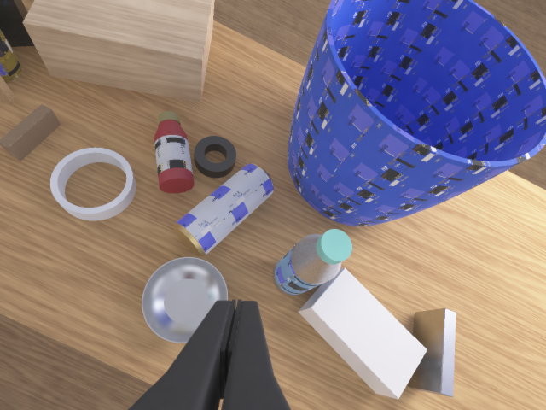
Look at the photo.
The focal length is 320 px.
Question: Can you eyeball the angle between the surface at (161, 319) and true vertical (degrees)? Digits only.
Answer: 56

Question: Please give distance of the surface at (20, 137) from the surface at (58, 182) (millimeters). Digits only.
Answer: 71

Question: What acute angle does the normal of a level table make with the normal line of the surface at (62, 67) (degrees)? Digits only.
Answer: 90

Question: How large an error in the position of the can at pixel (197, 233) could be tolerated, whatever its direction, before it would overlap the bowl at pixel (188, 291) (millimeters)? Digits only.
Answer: 5

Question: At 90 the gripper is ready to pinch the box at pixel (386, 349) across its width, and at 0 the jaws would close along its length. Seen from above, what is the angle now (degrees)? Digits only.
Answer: 43

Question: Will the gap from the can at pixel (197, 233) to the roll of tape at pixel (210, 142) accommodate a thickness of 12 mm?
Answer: Yes.

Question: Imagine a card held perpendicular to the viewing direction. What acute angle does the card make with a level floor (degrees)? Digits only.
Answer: 27

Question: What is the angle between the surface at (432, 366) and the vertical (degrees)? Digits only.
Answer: 0

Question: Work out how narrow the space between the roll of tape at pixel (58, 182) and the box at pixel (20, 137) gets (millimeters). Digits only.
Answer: 51

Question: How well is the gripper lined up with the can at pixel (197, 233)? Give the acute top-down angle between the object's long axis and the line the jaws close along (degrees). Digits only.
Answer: 49

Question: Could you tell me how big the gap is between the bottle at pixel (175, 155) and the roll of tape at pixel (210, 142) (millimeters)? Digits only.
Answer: 6

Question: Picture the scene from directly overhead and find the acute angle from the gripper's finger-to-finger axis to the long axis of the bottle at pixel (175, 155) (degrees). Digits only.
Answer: 76

